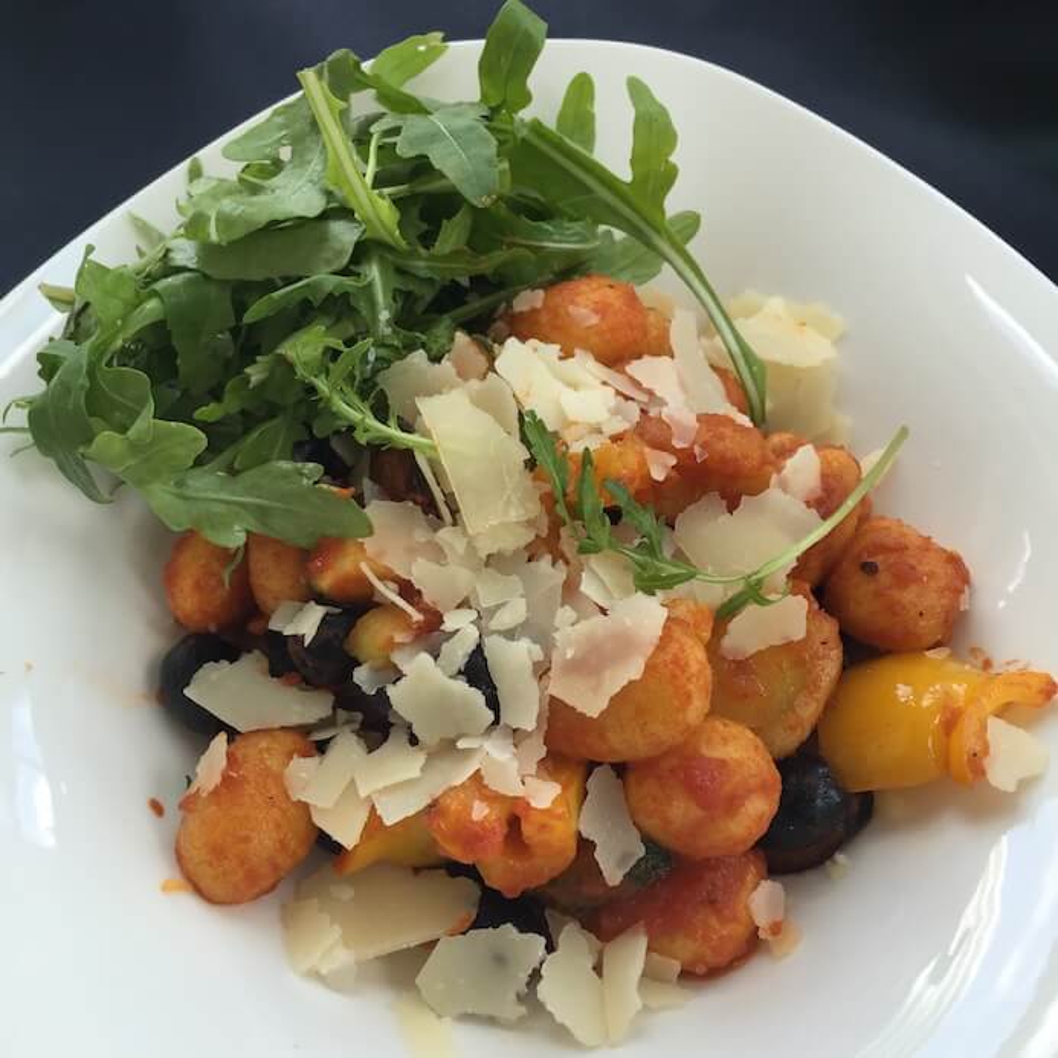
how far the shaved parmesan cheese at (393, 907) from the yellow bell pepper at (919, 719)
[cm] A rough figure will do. About 10 cm, straight-line.
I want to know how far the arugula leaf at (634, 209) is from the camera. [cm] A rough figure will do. Approximately 38 cm.
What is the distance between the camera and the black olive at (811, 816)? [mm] Estimated at 336 mm.
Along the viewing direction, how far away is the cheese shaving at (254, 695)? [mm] Maybe 343 mm.
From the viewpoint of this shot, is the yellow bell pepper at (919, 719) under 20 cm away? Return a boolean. false
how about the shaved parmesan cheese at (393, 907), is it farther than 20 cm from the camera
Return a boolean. true
